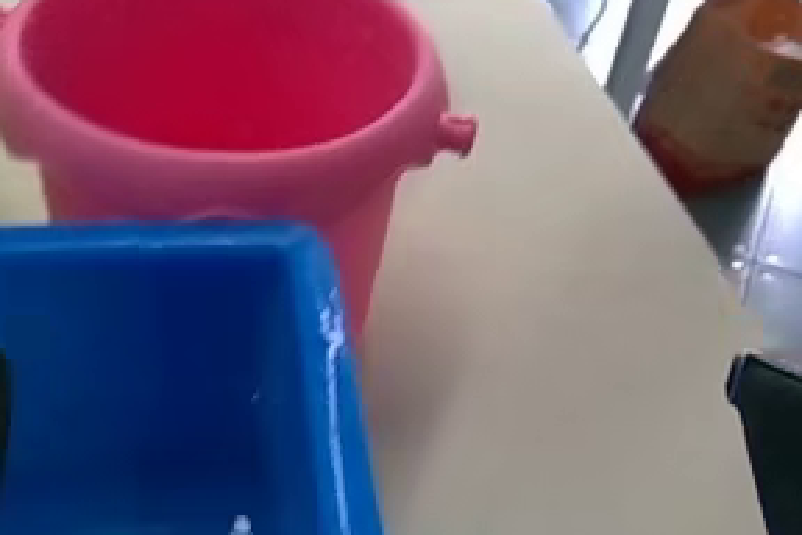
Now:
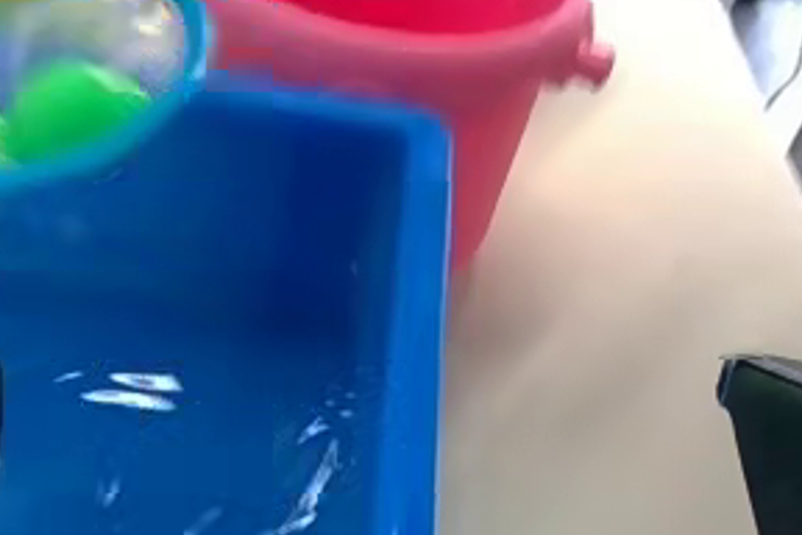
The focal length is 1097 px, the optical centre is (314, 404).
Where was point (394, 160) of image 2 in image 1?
[274, 279]
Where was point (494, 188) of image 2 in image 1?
[371, 261]
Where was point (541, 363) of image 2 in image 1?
[452, 429]
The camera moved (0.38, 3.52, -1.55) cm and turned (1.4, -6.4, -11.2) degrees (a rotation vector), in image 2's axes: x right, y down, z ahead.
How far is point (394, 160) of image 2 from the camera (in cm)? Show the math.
Match in image 1: (274, 279)
Lens distortion: small
Without the rotation = (274, 279) rotated by (-1.4, 6.4, 11.2) degrees = (418, 312)
Parallax in y = 312 - 160 = 152 px
Pixels from centre = 312 - 404 = -92 px
Depth = (focal length * move down - pixels from centre * move ahead) / parallax = (1097 * 3.52 - (-92) * (-1.55)) / 152 = (3861.44 - 142.6) / 152 = 3718.84 / 152 = 24.5 cm
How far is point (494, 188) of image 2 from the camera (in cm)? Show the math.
Match in image 1: (371, 261)
Lens distortion: small
Without the rotation = (371, 261) rotated by (-1.4, 6.4, 11.2) degrees = (519, 312)
Parallax in y = 312 - 188 = 124 px
Pixels from centre = 312 - 404 = -92 px
Depth = (focal length * move down - pixels from centre * move ahead) / parallax = (1097 * 3.52 - (-92) * (-1.55)) / 124 = (3861.44 - 142.6) / 124 = 3718.84 / 124 = 30.0 cm
